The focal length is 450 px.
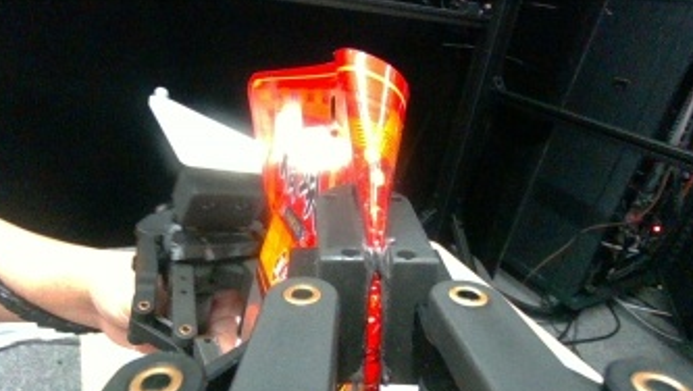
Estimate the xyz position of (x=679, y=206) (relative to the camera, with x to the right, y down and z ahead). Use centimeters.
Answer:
(130.3, 4.6, 186.7)

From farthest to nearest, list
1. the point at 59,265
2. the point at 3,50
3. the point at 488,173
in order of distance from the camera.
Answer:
the point at 488,173
the point at 3,50
the point at 59,265

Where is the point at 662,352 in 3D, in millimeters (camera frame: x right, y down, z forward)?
(1134, 567, 1697)

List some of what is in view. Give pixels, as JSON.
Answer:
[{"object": "bag", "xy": [331, 132]}]

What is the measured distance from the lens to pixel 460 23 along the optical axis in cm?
146.8

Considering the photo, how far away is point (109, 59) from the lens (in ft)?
3.723

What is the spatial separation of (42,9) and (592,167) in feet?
5.444

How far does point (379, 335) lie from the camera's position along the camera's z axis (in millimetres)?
85

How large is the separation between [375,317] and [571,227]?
1725 millimetres

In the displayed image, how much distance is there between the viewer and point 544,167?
5.437 feet

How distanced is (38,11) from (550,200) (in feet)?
5.411

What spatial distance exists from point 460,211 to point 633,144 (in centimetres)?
72.2

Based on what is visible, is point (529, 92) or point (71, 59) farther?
point (529, 92)

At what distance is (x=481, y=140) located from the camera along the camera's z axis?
166.6 cm

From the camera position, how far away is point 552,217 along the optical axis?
1.662m

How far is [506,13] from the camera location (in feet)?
4.809

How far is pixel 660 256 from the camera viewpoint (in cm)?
193.6

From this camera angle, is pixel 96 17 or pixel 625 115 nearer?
pixel 96 17
